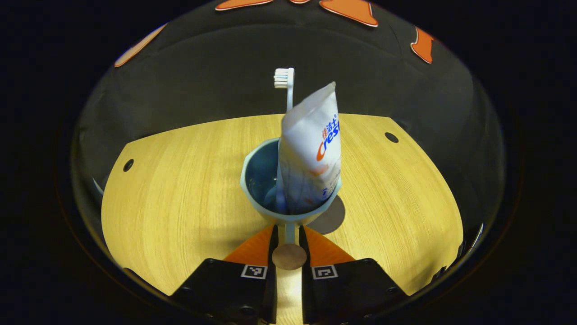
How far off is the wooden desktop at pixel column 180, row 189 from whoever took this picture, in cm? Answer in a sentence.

The estimated depth of the wooden desktop at pixel column 180, row 189 from the camera is 20.7 cm.

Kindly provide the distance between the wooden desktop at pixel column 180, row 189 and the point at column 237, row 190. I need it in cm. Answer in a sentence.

Between the wooden desktop at pixel column 180, row 189 and the point at column 237, row 190, the distance is 11.7 cm.

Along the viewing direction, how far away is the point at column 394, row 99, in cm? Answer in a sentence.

Seen from the camera, the point at column 394, row 99 lies at a depth of 36.2 cm.

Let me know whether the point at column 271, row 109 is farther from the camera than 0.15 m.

Yep

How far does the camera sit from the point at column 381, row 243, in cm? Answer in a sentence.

The camera is separated from the point at column 381, row 243 by 15.5 cm.

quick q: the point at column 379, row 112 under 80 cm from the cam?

Yep

